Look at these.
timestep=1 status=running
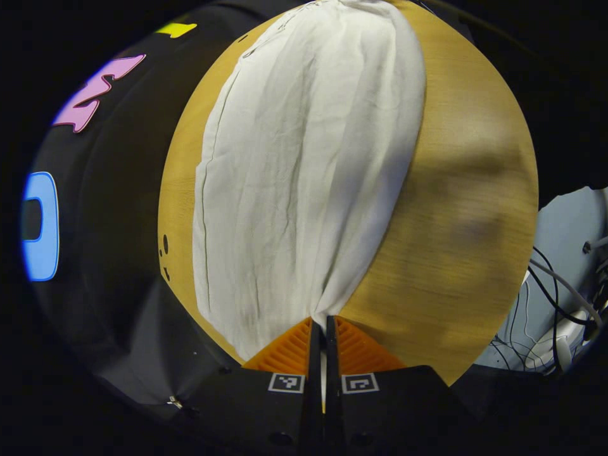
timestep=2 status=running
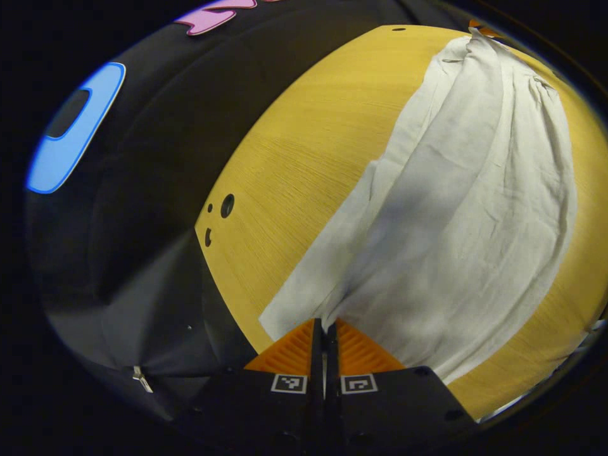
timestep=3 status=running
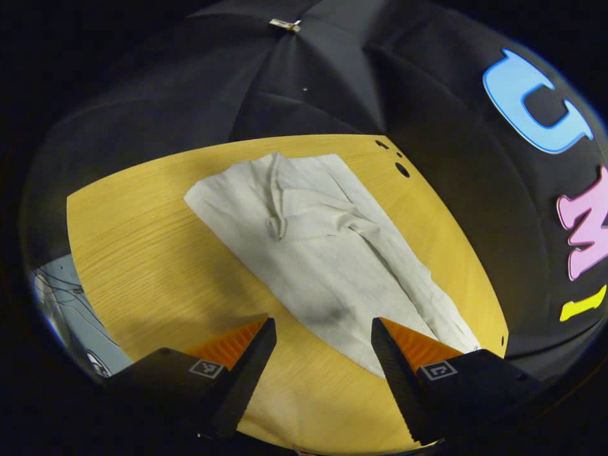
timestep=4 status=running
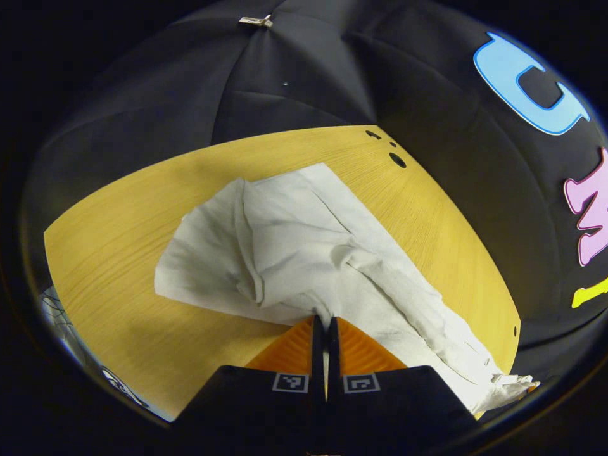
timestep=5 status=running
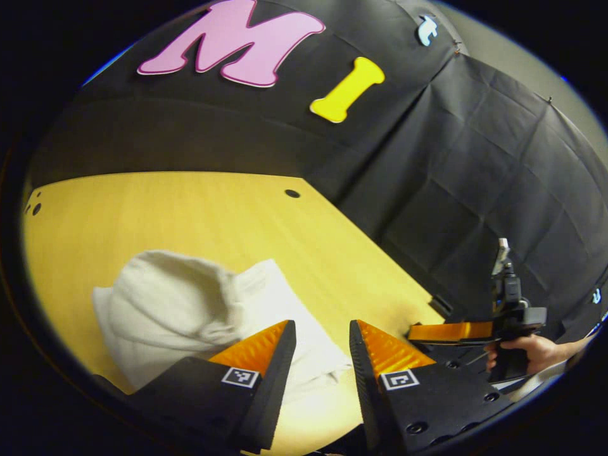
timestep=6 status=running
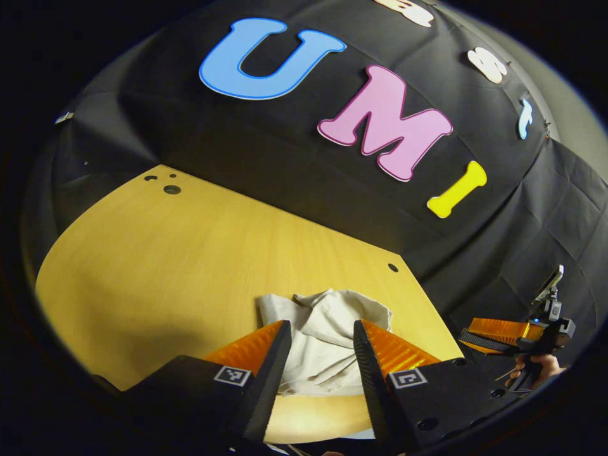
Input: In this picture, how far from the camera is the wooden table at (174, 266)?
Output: 326 millimeters
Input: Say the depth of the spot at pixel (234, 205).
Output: 606 millimeters
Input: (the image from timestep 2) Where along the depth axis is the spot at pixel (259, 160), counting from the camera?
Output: 366 millimeters
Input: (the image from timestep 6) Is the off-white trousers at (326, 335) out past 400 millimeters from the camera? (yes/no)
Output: no
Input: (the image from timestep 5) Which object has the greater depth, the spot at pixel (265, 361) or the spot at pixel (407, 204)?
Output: the spot at pixel (407, 204)
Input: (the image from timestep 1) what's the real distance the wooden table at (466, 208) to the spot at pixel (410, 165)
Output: 45 millimeters
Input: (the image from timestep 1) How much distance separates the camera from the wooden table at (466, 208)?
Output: 85 millimeters
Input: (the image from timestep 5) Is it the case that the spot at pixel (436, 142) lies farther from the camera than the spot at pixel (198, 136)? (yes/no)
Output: yes
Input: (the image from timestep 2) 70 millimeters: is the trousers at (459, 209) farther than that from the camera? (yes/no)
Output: yes
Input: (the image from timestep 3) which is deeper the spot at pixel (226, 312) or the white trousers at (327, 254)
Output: the white trousers at (327, 254)
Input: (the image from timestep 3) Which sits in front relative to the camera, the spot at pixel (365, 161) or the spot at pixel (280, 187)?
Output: the spot at pixel (280, 187)
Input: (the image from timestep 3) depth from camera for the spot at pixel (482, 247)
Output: 482 millimeters
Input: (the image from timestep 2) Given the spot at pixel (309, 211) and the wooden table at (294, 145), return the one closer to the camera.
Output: the spot at pixel (309, 211)
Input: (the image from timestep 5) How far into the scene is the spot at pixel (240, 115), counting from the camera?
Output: 420 millimeters
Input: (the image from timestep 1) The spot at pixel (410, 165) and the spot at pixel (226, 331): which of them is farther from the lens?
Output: the spot at pixel (226, 331)
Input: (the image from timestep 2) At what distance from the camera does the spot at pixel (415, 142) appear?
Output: 171 millimeters
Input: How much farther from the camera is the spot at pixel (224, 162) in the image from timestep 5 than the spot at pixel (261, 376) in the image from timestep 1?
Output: 457 millimeters
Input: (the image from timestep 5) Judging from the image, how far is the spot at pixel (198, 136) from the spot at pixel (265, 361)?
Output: 525 millimeters
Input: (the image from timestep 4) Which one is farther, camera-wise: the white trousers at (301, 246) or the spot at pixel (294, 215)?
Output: the spot at pixel (294, 215)
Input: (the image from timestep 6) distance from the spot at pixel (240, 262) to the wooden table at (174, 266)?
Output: 150 millimeters
